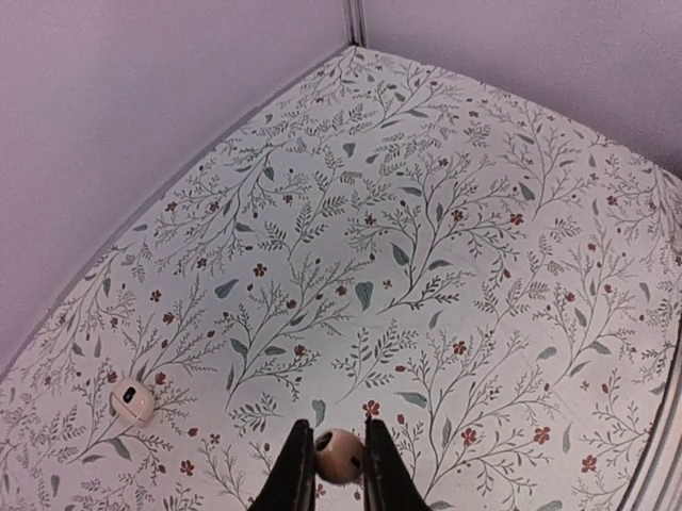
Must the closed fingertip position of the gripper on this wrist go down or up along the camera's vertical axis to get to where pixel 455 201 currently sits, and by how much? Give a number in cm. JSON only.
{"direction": "up", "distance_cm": 11.2}

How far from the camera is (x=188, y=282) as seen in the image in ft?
1.38

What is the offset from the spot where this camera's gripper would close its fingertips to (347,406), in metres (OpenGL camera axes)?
(0.009, -0.095, -0.228)

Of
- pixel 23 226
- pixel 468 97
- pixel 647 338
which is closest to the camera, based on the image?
pixel 647 338

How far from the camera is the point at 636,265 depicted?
346 millimetres

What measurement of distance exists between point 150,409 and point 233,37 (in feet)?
1.77

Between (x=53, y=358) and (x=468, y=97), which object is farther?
(x=468, y=97)

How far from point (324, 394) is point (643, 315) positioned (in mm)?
371

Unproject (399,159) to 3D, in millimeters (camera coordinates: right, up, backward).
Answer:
(83, 124, -480)

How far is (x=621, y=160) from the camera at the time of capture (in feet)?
1.43

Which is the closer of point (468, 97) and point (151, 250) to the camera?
point (151, 250)

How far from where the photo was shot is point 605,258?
35.9 centimetres

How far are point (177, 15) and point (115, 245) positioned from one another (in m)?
0.34

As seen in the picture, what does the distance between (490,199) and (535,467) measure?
12.29 inches

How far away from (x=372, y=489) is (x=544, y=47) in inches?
25.92

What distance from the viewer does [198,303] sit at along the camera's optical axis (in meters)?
0.40

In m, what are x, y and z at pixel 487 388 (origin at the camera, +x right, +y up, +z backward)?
(0.143, -0.131, -0.311)

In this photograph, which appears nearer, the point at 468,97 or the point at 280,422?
the point at 280,422

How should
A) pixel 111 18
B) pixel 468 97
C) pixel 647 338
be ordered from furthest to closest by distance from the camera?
pixel 468 97, pixel 111 18, pixel 647 338

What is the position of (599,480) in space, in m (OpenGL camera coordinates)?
(0.251, -0.221, -0.237)

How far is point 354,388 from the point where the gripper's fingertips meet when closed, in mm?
250

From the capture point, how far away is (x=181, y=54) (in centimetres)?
44.4

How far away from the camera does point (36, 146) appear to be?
336 mm

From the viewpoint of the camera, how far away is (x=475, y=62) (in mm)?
583

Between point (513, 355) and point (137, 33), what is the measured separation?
591 mm

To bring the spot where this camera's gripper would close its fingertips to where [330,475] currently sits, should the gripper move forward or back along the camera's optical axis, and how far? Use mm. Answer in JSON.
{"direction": "back", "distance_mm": 24}

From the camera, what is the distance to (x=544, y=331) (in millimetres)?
329
